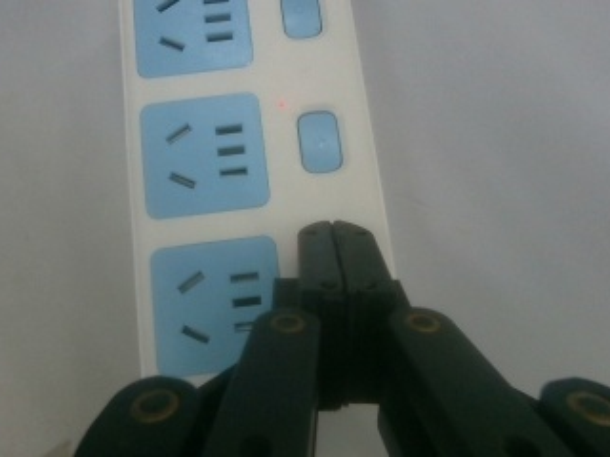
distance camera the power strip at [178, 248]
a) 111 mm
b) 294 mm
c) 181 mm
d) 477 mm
a
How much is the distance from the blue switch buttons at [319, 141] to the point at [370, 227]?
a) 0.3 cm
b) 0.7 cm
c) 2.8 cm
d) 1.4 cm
c
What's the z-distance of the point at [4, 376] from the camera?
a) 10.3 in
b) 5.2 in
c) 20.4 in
b
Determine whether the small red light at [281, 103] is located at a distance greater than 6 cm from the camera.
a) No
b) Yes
b
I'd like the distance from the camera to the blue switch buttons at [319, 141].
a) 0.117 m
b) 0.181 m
a
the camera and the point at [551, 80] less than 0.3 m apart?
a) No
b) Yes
b
